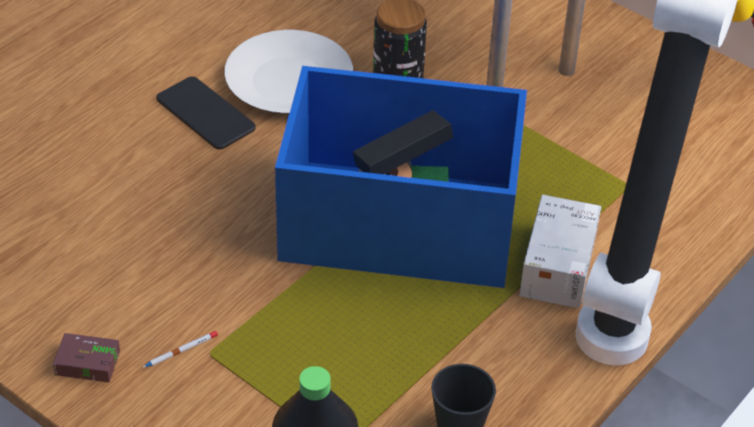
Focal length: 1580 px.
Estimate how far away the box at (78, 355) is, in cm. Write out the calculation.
Actual size: about 7.3 cm
Endpoints: (57, 353), (115, 361)
Apparent size = sqrt((115 - 57)^2 + (361 - 353)^2) = 59 px
Depth = focal length * actual size / apparent size = 1580 * 7.3 / 59 = 195.5 cm
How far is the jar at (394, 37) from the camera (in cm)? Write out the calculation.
Actual size: about 7.4 cm
Endpoints: (373, 36), (425, 39)
Apparent size = sqrt((425 - 373)^2 + (39 - 36)^2) = 52 px
Depth = focal length * actual size / apparent size = 1580 * 7.4 / 52 = 224.8 cm
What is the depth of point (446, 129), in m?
2.060
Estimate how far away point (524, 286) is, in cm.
203.6
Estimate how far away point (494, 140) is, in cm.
214.0
